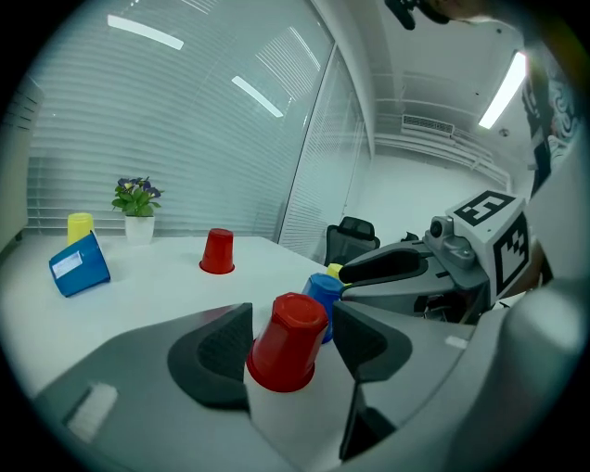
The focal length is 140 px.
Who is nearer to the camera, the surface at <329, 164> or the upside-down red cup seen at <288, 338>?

upside-down red cup seen at <288, 338>

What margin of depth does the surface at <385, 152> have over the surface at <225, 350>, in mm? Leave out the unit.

2238

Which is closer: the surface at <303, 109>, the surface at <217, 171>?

surface at <217, 171>

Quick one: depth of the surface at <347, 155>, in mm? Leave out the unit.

1273

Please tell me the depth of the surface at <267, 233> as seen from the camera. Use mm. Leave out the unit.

699

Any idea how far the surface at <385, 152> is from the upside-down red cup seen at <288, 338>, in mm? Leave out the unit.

3379

